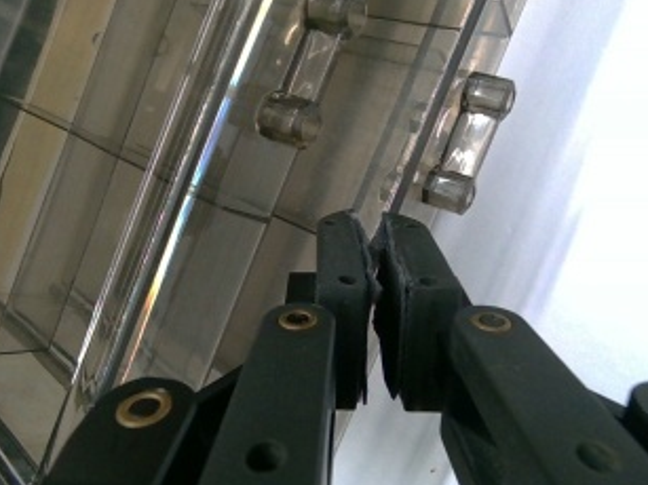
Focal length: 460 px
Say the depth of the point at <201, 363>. About 11.9 cm.
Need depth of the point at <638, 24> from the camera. About 13.9 cm.
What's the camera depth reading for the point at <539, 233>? About 14.8 cm.
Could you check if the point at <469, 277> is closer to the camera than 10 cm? No.
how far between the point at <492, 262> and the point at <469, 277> About 0.9 cm.
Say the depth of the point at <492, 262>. About 15.4 cm.
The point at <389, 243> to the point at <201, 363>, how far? About 5.9 cm.
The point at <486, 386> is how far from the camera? About 6.0 cm.
